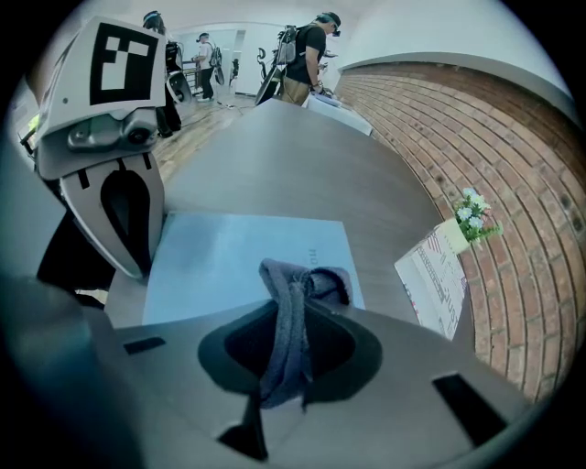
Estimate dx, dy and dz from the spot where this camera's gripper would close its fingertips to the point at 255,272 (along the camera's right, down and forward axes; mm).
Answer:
(-27, -14, 17)

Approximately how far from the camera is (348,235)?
0.190 m

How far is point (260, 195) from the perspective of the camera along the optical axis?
182 mm

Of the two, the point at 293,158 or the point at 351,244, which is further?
the point at 293,158

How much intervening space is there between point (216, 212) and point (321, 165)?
22.4 cm

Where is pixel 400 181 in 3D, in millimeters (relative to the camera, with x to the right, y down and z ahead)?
(373, -167, 389)

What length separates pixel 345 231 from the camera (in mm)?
192

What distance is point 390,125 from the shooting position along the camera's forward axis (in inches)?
28.87

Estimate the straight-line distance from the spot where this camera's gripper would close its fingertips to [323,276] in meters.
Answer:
0.038

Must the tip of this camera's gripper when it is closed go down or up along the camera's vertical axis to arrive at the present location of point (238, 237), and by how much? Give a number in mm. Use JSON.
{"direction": "up", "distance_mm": 45}

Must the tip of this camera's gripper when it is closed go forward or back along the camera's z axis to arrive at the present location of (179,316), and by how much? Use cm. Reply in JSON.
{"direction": "back", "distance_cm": 2.1}

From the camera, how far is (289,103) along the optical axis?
0.524 m

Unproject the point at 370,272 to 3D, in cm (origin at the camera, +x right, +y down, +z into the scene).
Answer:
(10.7, 5.8, 17.0)

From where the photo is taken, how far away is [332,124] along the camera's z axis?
0.498m

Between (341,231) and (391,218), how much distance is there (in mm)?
160

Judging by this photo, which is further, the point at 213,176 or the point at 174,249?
the point at 213,176

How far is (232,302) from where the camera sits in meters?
0.105

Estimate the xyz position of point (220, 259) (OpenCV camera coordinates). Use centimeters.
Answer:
(-6.8, 2.8, 12.0)

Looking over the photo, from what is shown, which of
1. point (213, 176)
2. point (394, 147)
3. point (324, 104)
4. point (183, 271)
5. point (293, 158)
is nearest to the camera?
point (183, 271)

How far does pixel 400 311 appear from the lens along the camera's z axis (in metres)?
0.150

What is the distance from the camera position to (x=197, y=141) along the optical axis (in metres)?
1.312

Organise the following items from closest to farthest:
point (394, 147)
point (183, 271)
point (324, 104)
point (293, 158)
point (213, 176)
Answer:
point (183, 271), point (213, 176), point (293, 158), point (394, 147), point (324, 104)

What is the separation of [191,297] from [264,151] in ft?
0.833

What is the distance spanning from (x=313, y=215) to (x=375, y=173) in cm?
29.3

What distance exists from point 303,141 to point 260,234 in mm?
285

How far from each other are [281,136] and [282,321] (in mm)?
353

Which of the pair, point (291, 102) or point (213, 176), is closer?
point (213, 176)
